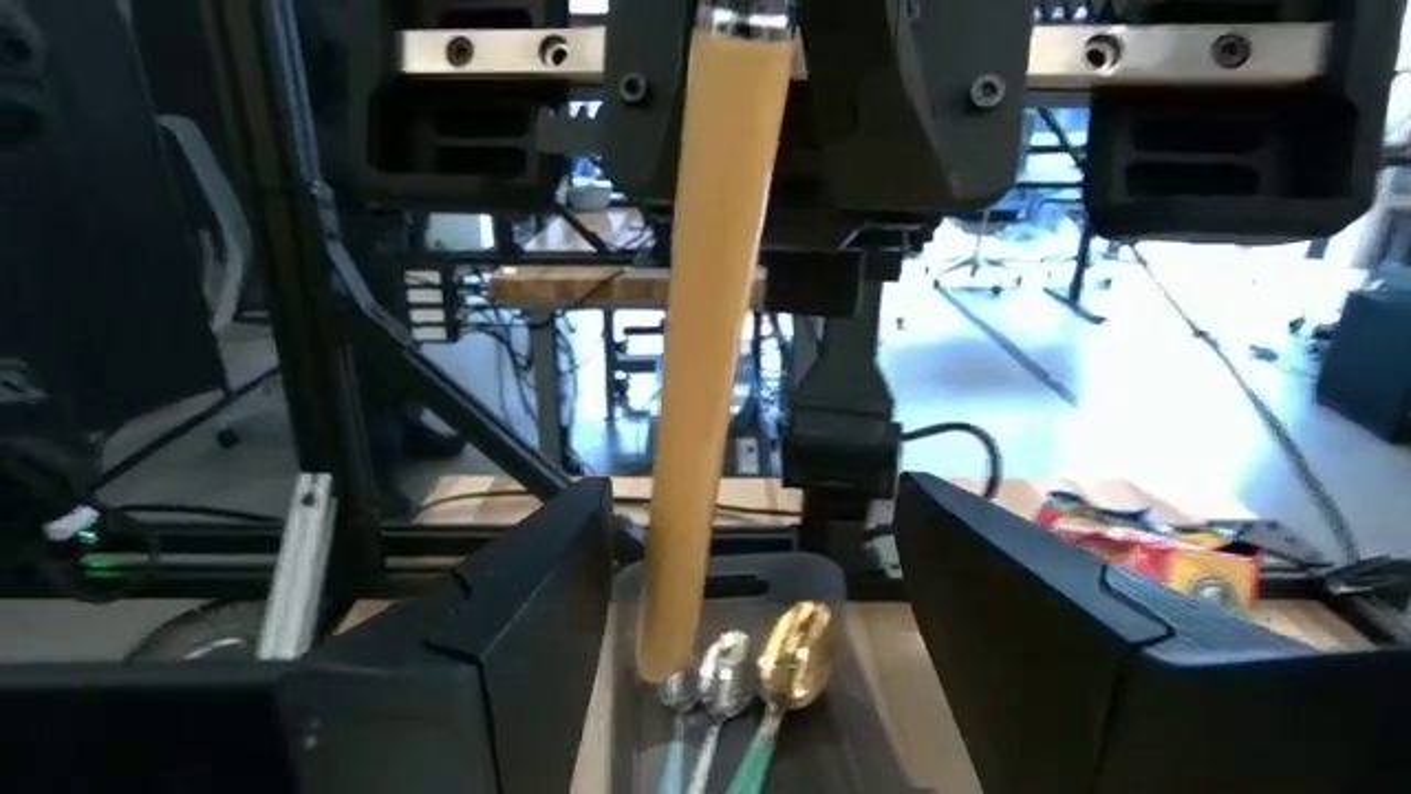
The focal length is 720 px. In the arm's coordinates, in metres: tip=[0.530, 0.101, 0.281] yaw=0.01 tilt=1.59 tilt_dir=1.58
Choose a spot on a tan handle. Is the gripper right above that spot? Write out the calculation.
Tan handle: at (706, 331)
Spot straight below the gripper: (771, 515)
Error right in the image ≈ -0.008 m
Error up in the image ≈ -0.021 m (measured in the arm's xy plane; from this camera angle, the point appears above the landing spot)
Image right, in the arm's axes = (cos(yaw), sin(yaw)) = (cos(0.01), sin(0.01)) = (1.000, 0.010)
Image up, in the arm's axes = (-sin(yaw), cos(yaw)) = (-0.010, 1.000)
Move = error right * image right + error up * image up = -0.008 * (1.000, 0.010) + (-0.021) * (-0.010, 1.000) = (-0.008, -0.021) m
Target = tip + move = (0.530, 0.101) + (-0.008, -0.021) = (0.522, 0.080) m
Distance to move = sqrt((-0.008)^2 + (-0.021)^2) = 0.022 m
Lined up (within 0.02 m)? 0.022 >= 0.02, so no
